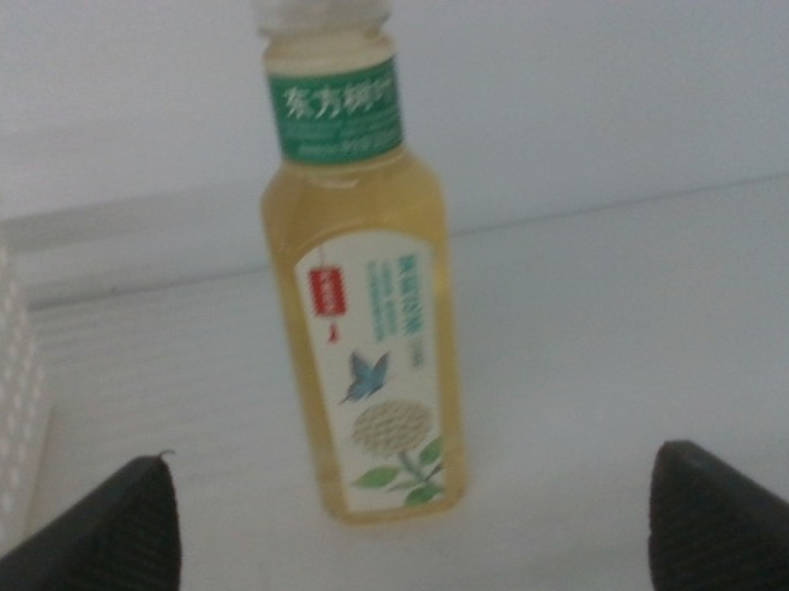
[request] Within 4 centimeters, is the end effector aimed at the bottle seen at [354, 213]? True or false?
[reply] True.
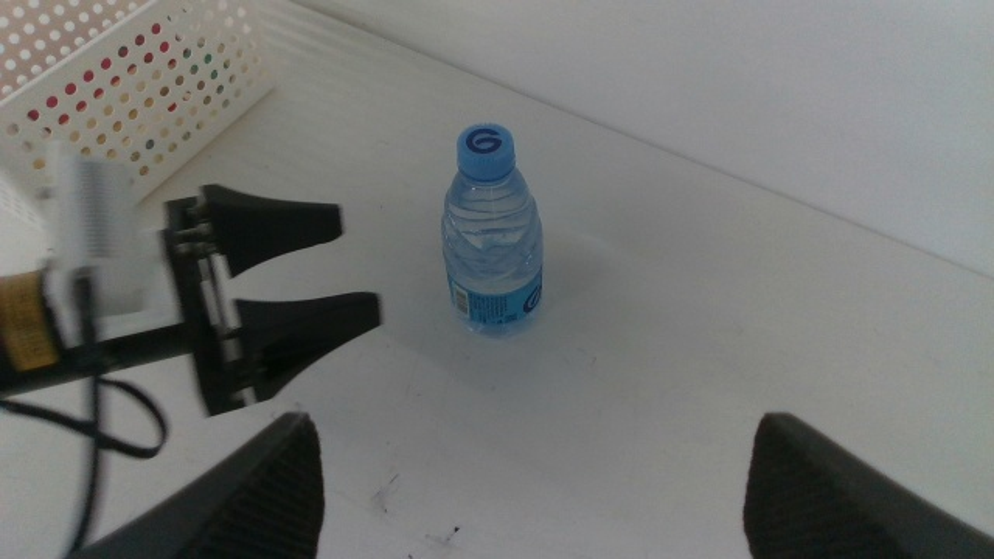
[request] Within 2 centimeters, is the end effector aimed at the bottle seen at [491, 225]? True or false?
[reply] False.
